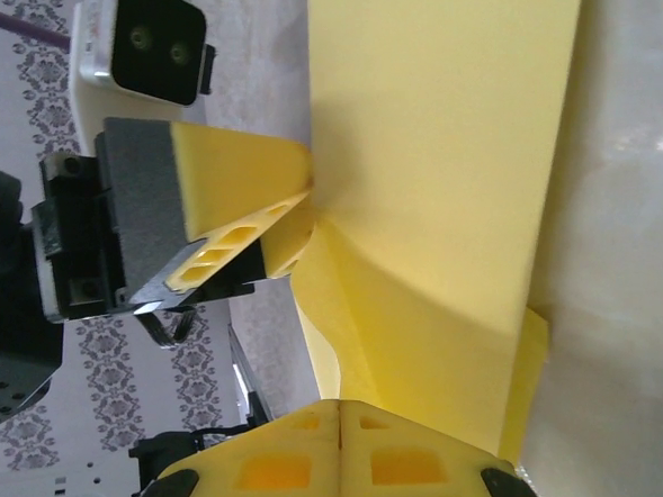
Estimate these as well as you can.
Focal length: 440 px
Operator: Estimate how far point (217, 296) lies from point (531, 406) in the physical scene. Reply in plain English.
Robot: About 12.9 cm apart.
Operator: depth check: point (112, 387) vs point (217, 296), which is farther
Reply in plain English.
Robot: Point (112, 387) lies farther out.
Operator: Along the viewing direction, how far away is point (400, 23)? Reply in plain English.
Robot: Roughly 11.1 cm from the viewpoint.
Operator: Of point (268, 231) and point (531, 406), which one is farther from the camera? Reply in plain English.
Robot: Point (268, 231) is further.
Operator: Could you estimate how far point (453, 128) is from the camera? Reply in plain English.
Robot: About 10.0 cm from the camera.
